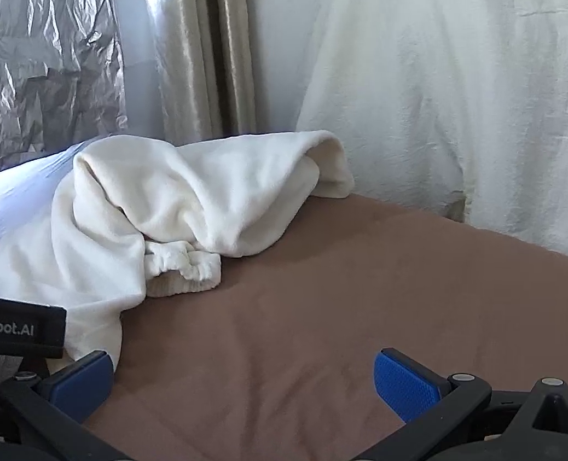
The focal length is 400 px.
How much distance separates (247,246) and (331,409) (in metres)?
0.205

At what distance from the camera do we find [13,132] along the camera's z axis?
2.132 ft

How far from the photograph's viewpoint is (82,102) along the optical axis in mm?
797

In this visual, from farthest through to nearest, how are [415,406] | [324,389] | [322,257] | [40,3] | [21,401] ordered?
[40,3]
[322,257]
[324,389]
[415,406]
[21,401]

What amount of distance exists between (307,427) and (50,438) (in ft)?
0.822

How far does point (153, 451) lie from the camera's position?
0.870 feet

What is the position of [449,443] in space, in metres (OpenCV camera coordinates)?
(0.033, 0.040, 0.071)

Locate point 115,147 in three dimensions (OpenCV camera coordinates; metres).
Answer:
(-0.193, -0.100, 0.461)

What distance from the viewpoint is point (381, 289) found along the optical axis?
0.407 m

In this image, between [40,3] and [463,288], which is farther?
[40,3]

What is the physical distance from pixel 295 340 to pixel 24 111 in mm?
665

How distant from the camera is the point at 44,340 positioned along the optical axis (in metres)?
0.149

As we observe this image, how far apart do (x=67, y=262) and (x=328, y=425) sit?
0.307 metres

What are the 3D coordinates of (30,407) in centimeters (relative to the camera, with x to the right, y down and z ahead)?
(-5.0, 3.5, 6.9)

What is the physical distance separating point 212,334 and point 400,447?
1.041ft

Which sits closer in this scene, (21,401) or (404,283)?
(21,401)

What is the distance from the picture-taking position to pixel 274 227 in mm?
475

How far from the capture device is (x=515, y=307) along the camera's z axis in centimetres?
36.8

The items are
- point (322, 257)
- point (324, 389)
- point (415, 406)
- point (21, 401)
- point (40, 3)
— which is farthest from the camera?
point (40, 3)

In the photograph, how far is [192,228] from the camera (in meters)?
0.435

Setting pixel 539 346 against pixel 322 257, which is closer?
pixel 539 346

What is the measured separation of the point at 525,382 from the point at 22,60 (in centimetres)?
89.3

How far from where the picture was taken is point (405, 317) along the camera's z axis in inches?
14.59
